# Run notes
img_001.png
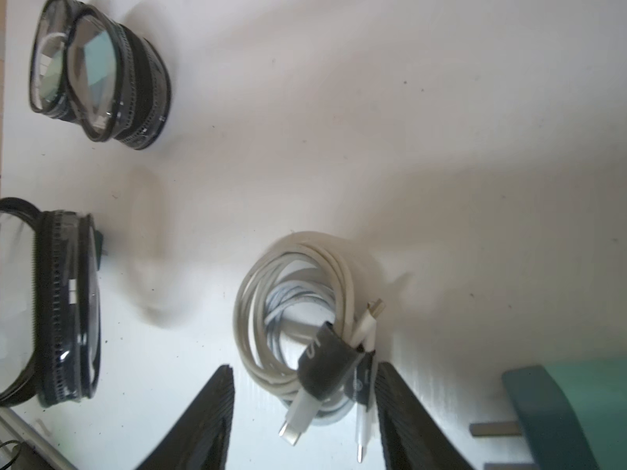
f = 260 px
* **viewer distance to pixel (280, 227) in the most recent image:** 15.2 cm
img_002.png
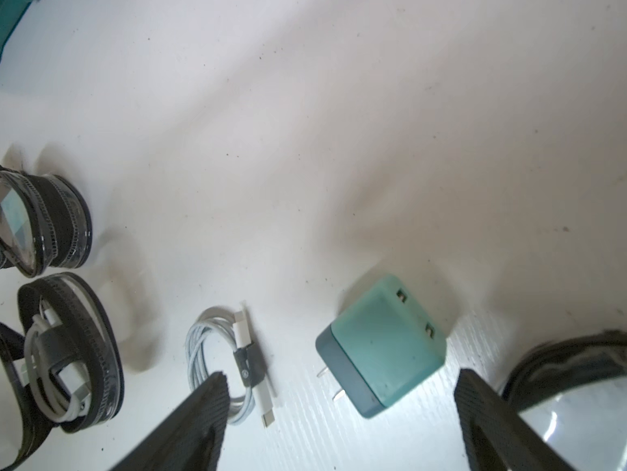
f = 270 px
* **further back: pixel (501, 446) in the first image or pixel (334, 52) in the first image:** pixel (334, 52) in the first image
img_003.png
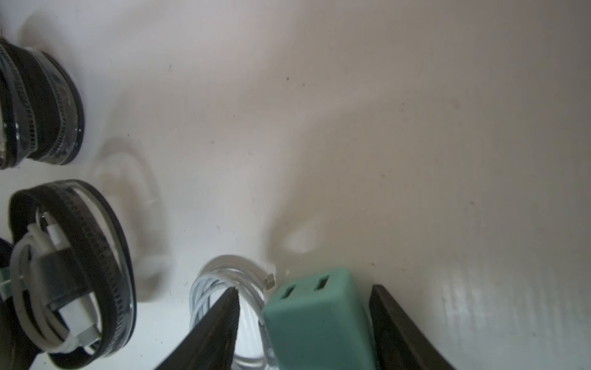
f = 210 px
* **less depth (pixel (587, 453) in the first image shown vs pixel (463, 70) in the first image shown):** pixel (587, 453) in the first image shown
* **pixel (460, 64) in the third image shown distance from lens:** 8.1 cm
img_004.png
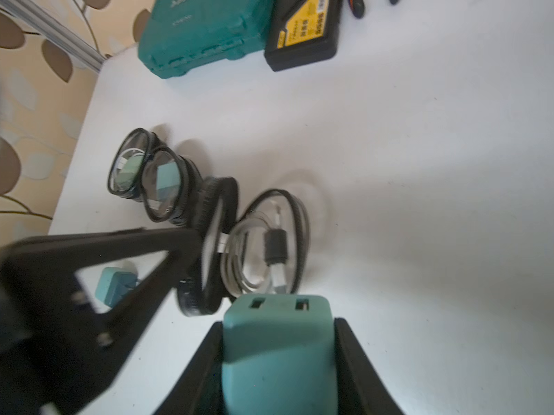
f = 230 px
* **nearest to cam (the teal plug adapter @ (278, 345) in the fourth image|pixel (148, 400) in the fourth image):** the teal plug adapter @ (278, 345) in the fourth image
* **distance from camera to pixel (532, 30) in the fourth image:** 19.5 cm
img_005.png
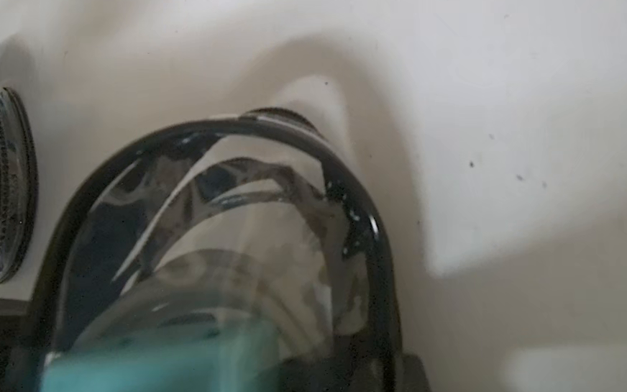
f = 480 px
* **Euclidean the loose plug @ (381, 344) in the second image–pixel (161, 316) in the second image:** 19.0 cm
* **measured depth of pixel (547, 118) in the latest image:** 8.9 cm
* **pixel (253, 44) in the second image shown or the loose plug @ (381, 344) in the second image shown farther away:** pixel (253, 44) in the second image shown
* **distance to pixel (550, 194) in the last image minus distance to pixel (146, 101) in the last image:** -9.8 cm
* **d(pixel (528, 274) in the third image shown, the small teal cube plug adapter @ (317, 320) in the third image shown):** 8.2 cm
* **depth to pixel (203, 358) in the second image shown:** 21.1 cm
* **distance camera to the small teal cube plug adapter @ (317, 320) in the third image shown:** 7.5 cm
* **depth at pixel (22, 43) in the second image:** 32.3 cm
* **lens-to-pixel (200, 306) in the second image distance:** 20.8 cm
